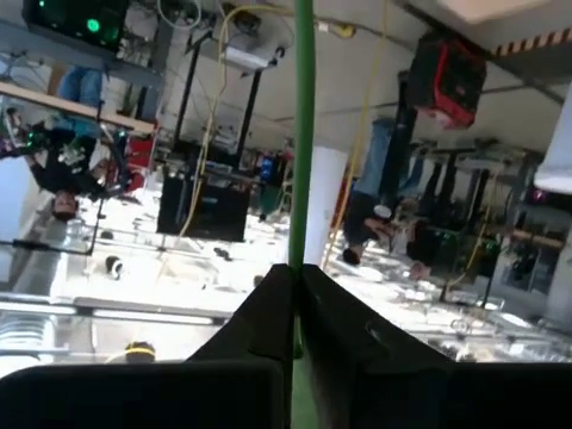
**What's the distance from my viewpoint to the spot at pixel (109, 184)? Round it. Say it as you would aloud.**
Two hundred eighty-nine centimetres.

**Is the spot at pixel (379, 411) further back in the scene than the spot at pixel (278, 32)?**
No.

**So how far is the spot at pixel (303, 148) from the spot at pixel (185, 329)? Round it. Say it as you would aloud.**
Three hundred ninety-eight centimetres.

